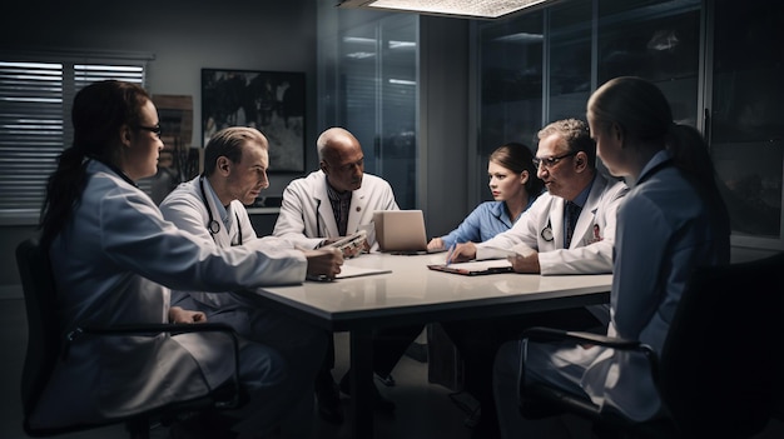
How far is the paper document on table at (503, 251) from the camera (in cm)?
292.4
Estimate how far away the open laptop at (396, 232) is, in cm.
317.4
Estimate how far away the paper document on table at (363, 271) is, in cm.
251.6
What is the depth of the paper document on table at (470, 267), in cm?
258.0
